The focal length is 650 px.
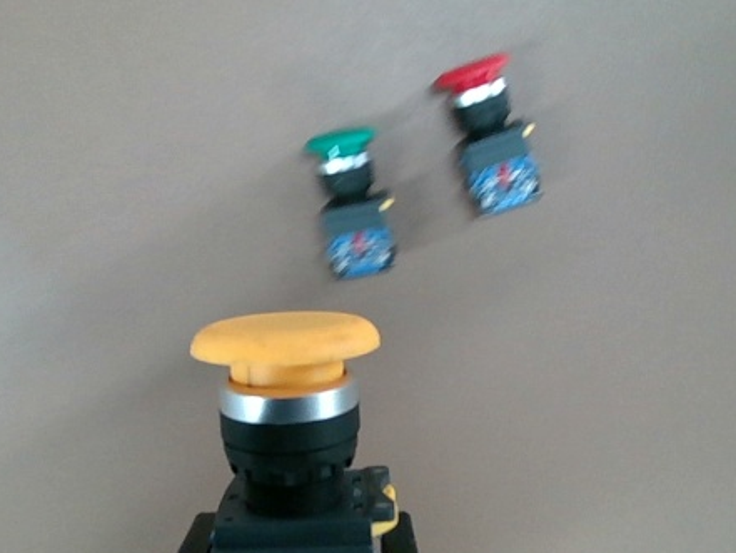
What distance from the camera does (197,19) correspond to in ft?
1.167

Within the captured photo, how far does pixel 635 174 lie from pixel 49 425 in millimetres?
399

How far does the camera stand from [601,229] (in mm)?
385

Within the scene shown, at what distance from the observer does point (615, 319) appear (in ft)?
1.310

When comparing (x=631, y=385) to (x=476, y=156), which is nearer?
(x=476, y=156)

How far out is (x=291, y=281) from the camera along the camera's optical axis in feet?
1.287

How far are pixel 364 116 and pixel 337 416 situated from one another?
10.39 inches

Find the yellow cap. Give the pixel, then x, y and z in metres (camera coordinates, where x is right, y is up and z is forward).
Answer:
[284,346], at (-0.017, -0.015, 0.131)

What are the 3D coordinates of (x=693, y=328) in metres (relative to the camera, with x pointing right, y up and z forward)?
(0.199, -0.032, 0.401)

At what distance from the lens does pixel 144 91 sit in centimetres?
36.5

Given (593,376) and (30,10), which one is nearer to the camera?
(30,10)

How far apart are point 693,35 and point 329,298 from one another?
24.8 cm

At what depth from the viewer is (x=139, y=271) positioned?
0.391 metres

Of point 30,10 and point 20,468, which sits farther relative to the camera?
point 20,468

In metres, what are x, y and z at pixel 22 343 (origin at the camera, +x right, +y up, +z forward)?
(-0.221, -0.043, 0.402)

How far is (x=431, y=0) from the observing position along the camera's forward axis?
0.355 m

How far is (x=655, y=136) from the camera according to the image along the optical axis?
372mm

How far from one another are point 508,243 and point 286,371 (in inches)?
10.91
